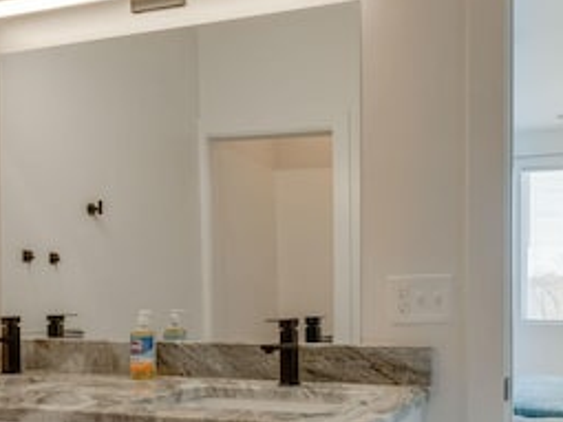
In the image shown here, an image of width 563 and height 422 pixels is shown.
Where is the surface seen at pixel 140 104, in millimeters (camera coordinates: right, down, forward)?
(-410, -302, 2117)

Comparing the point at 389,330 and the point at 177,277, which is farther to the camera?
the point at 177,277

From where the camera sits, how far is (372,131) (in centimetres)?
173

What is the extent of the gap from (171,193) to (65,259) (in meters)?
0.42

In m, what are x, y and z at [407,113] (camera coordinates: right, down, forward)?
(0.32, -0.23, 1.69)

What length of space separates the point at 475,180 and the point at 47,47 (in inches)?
55.0

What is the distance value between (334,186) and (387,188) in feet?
0.50

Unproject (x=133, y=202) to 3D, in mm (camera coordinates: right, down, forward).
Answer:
(-439, -17, 2115)

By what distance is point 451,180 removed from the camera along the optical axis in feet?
5.32

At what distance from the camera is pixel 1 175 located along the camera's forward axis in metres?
2.26

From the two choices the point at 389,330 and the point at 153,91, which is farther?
the point at 153,91

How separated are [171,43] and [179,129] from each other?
238 mm

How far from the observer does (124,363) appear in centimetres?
201

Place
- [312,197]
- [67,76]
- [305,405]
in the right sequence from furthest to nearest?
[67,76], [312,197], [305,405]

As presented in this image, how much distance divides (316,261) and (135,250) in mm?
603

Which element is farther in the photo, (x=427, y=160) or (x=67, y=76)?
(x=67, y=76)

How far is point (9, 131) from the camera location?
2268mm

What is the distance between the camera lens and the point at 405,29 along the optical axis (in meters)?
1.72

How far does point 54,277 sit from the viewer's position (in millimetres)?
2170

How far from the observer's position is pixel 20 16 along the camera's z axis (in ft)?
7.40

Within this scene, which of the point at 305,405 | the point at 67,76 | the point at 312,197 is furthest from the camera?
the point at 67,76

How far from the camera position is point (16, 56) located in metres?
2.28

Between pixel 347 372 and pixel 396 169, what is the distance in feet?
1.72
